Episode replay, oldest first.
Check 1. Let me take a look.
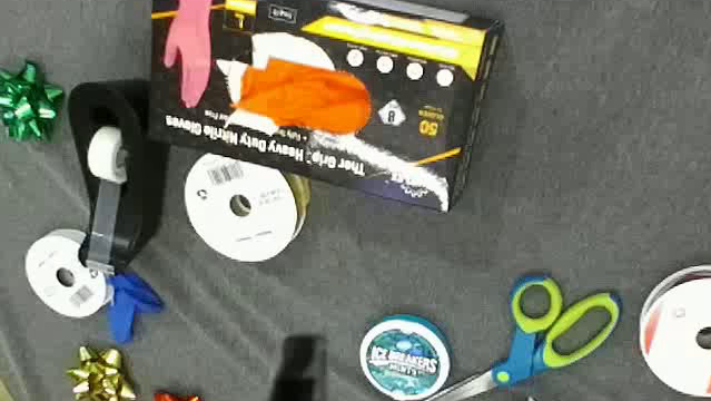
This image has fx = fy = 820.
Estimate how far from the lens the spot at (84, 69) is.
75.0 cm
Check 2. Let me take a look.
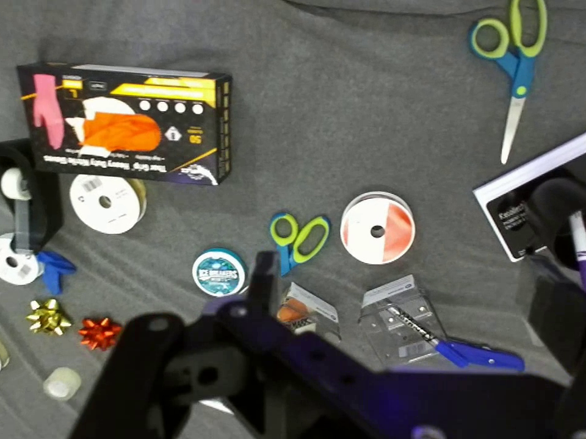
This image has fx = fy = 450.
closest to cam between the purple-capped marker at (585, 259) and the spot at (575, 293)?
The spot at (575, 293)
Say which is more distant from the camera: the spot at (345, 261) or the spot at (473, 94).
The spot at (345, 261)
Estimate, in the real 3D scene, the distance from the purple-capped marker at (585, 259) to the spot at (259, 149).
42.5 cm
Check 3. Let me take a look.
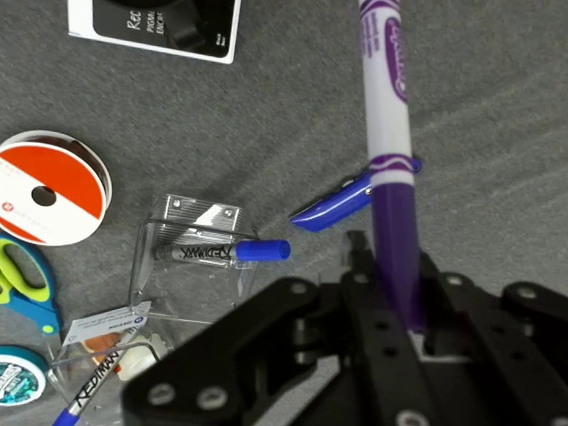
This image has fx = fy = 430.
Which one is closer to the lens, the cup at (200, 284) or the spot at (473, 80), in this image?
The spot at (473, 80)
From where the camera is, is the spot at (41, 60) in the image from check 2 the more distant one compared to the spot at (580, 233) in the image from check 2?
Yep
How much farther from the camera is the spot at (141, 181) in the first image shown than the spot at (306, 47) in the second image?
16.2 cm
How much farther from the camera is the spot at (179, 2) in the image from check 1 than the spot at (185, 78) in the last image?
26.1 cm
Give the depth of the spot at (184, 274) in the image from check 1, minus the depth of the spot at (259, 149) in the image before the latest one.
15.9 cm
